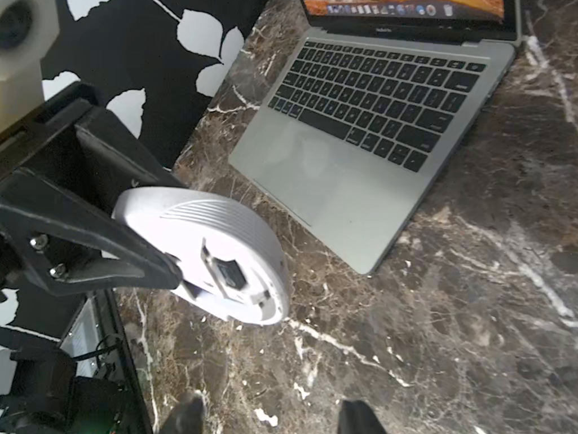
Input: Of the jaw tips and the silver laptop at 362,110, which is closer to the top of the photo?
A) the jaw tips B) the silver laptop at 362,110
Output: B)
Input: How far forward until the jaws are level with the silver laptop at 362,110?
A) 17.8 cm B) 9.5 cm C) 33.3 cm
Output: C)
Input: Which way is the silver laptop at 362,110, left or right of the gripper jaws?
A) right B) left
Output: A)
